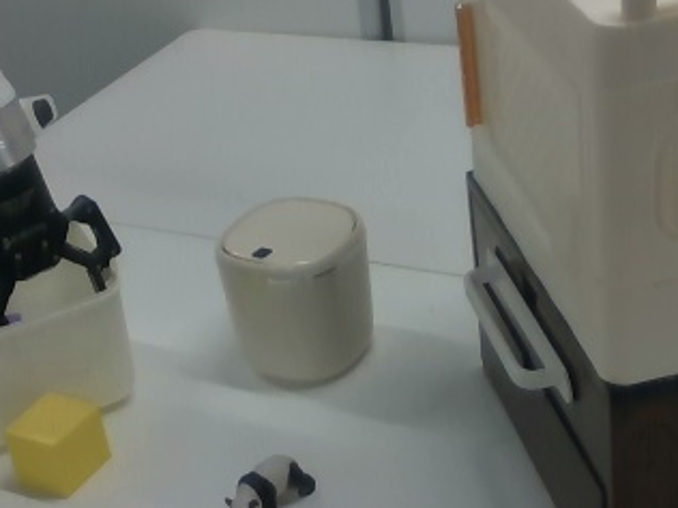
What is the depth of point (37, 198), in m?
1.118
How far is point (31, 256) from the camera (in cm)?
115.2
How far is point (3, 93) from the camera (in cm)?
107.6
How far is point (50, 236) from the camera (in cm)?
115.5
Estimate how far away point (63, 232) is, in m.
1.161
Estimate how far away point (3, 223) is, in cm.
110.7
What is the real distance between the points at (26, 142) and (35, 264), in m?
0.116
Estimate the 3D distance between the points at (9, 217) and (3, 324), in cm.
10.7
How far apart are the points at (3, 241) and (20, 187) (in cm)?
5.9
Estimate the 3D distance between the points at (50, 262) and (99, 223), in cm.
5.6
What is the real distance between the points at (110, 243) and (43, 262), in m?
0.063
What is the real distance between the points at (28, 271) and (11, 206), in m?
0.074
